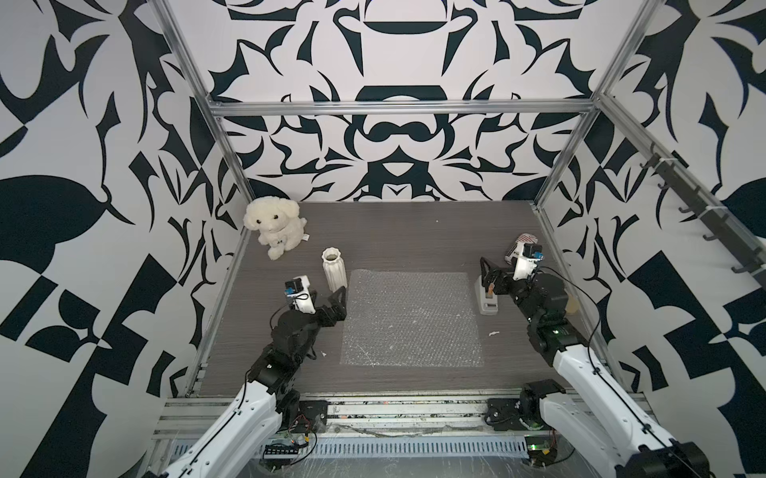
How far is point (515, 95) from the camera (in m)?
0.94
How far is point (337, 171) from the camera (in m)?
1.16
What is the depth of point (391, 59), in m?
0.85
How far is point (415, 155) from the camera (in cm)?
110.7
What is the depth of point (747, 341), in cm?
56.2
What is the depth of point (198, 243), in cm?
92.8
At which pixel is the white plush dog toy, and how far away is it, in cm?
(278, 222), 94.9 cm
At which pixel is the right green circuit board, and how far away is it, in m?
(543, 448), 0.715 m
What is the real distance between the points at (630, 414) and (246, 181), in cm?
125.5
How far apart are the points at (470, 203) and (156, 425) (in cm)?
121.7
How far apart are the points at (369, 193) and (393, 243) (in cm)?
26.8
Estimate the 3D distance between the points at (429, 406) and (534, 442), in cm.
25.8
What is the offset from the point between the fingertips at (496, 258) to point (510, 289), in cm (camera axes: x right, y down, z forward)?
-0.3, 6.5, -9.5
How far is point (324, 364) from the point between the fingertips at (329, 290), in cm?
21.5
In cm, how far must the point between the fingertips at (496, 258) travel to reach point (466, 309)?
21.5
